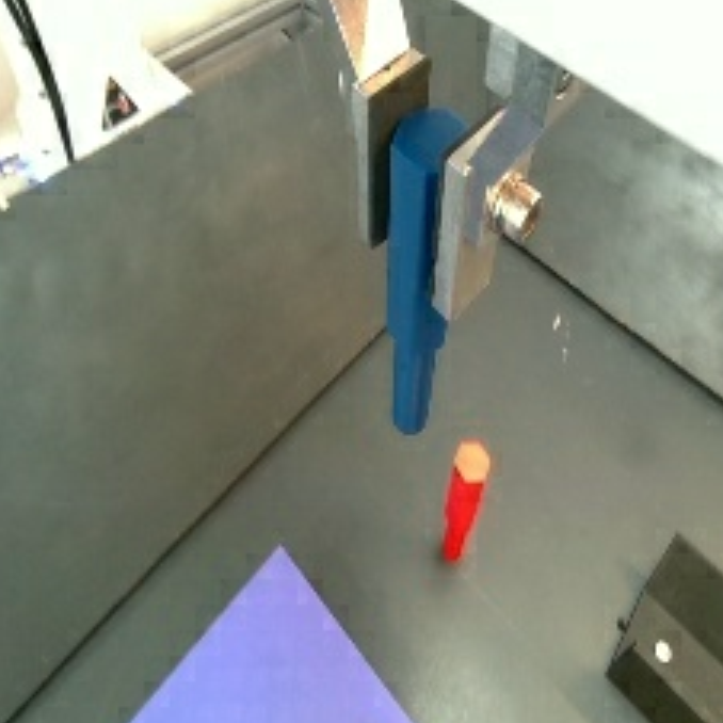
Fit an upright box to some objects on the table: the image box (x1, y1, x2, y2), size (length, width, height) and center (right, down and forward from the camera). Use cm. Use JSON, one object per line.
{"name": "red peg", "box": [441, 441, 489, 563], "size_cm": [2.1, 2.0, 10.1], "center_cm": [6.7, 7.6, 34.3]}

